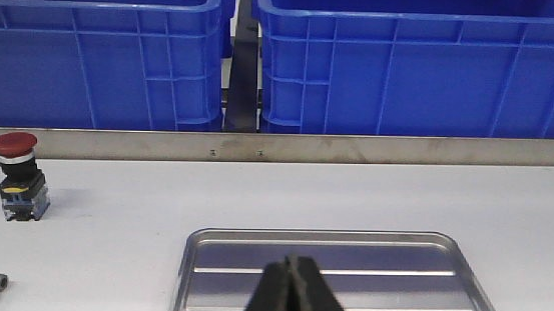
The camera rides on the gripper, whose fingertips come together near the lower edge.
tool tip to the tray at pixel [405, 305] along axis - 0.220 meters
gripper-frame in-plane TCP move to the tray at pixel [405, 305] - right: 0.090 meters and down: 0.165 meters
